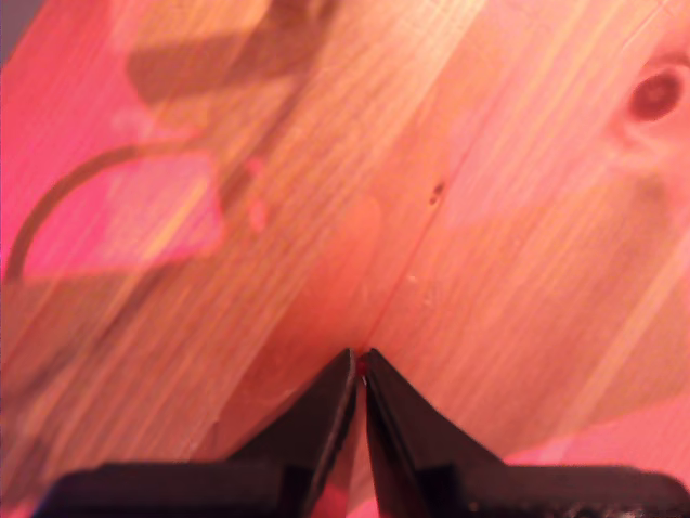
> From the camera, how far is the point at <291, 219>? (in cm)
approximately 12.7 centimetres
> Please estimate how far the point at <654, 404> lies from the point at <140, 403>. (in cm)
approximately 14.7 centimetres
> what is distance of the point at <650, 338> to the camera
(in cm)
approximately 14.4 centimetres
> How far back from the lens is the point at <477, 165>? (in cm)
approximately 13.2 centimetres
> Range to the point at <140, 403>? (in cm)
approximately 12.7 centimetres
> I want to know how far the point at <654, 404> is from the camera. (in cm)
approximately 14.7 centimetres
